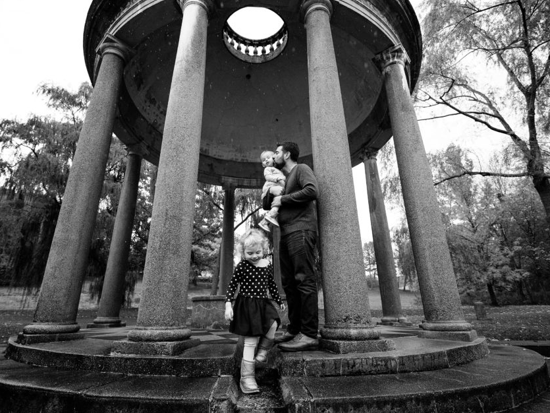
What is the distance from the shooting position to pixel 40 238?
1378cm

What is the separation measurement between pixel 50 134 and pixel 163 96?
895cm

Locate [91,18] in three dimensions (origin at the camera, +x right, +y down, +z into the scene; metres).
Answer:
(-3.98, -4.07, 6.64)

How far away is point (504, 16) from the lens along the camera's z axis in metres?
13.1

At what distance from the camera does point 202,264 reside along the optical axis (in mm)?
20702

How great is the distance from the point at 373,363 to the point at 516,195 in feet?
103

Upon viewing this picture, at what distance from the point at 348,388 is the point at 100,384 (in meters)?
2.28

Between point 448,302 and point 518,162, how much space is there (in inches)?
601

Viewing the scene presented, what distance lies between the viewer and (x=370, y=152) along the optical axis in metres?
10.2

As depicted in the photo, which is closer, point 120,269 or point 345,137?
point 345,137

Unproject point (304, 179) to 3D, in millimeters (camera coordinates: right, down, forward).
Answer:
(382, -346, 4053)

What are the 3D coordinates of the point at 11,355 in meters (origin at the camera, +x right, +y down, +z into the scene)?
(-3.66, 2.07, 4.24)

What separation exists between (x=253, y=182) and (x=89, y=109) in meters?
7.08

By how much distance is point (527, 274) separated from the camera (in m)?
27.8

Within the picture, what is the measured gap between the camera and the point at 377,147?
1018 centimetres

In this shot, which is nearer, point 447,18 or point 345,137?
point 345,137

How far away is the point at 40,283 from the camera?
45.2ft

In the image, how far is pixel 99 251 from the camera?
50.0ft

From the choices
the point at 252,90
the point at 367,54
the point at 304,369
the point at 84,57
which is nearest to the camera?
the point at 304,369

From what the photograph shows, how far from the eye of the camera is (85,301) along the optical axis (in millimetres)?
25361

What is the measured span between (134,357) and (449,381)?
10.6ft

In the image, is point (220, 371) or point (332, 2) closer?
point (220, 371)

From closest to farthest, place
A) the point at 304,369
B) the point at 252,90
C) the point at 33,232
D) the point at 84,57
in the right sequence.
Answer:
the point at 304,369
the point at 84,57
the point at 252,90
the point at 33,232
